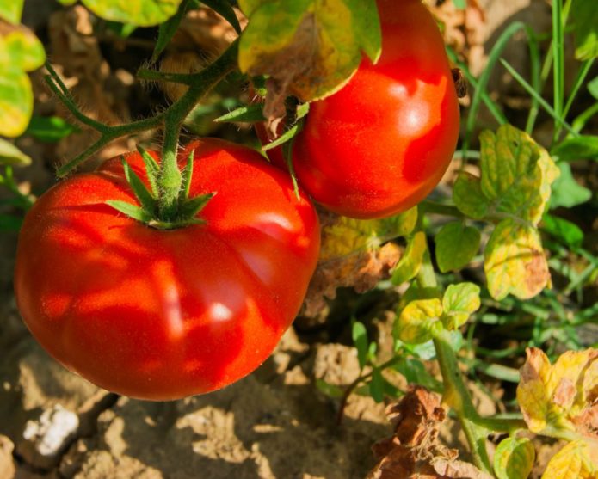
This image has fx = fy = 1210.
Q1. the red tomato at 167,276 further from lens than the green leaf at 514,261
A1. no

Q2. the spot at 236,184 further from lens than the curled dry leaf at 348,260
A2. no

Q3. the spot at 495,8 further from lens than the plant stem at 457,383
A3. yes

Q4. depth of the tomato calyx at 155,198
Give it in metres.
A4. 0.373 m

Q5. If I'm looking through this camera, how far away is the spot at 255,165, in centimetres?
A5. 39.0 cm

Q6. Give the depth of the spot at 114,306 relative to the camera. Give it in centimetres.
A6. 35.7 cm

